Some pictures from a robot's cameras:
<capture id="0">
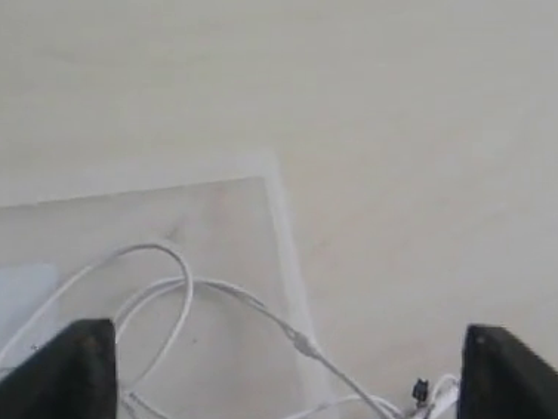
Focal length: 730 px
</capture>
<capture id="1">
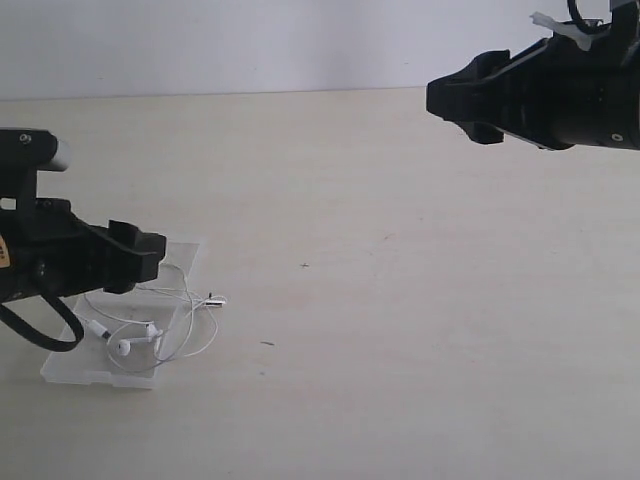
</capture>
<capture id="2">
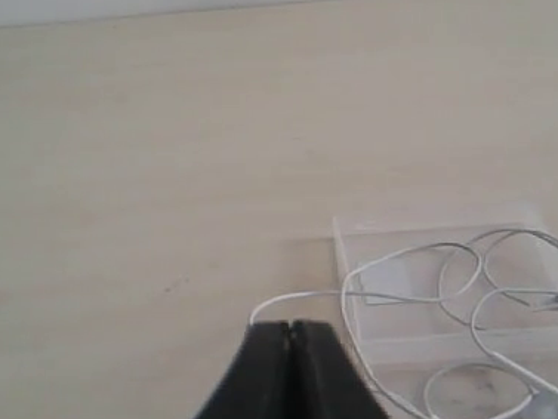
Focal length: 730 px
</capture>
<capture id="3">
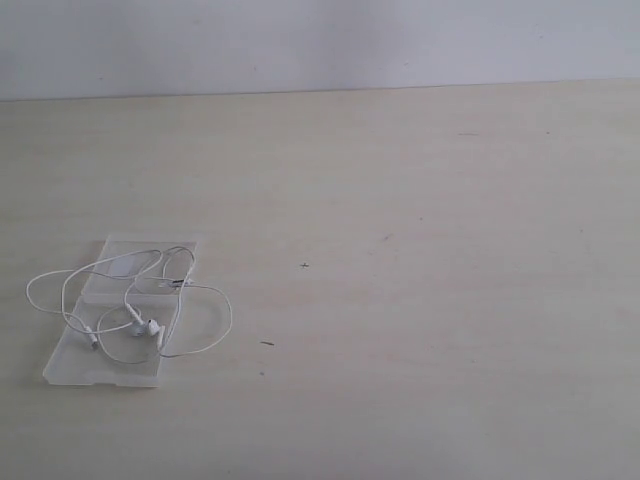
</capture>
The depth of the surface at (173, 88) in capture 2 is 55.3 cm.
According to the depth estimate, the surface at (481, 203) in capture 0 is 26.8 cm from the camera.
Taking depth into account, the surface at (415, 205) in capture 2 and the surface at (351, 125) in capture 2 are 9.6 cm apart.
